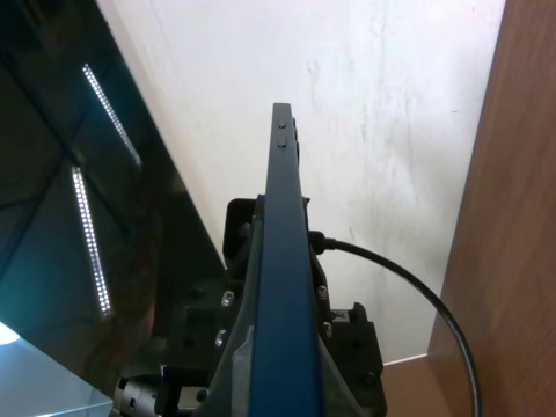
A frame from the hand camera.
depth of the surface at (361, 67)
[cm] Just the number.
40.8
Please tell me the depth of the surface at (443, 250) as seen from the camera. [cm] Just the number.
65.3
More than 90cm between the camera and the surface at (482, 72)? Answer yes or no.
No
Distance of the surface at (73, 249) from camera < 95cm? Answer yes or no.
Yes
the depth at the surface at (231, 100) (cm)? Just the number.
42.3
